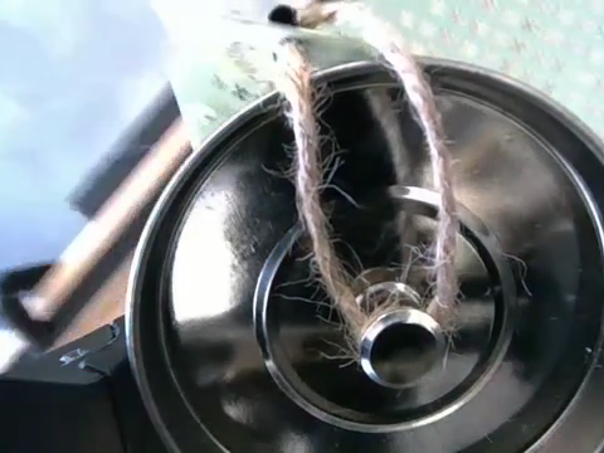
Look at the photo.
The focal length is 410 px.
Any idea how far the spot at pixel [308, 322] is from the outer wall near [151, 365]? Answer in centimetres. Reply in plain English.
The real-world distance between the spot at pixel [308, 322] and the outer wall near [151, 365] is approximately 3 cm.

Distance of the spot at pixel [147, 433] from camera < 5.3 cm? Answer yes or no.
No.

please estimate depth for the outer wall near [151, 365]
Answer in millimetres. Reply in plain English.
The outer wall near [151, 365] lies at roughly 69 mm from the camera.

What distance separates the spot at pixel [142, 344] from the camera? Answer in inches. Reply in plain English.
The distance from the camera to the spot at pixel [142, 344] is 3 in.

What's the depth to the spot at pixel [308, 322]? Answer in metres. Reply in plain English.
The distance from the camera to the spot at pixel [308, 322] is 0.08 m.

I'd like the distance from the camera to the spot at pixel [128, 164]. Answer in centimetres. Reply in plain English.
The camera sees the spot at pixel [128, 164] at a depth of 39 cm.

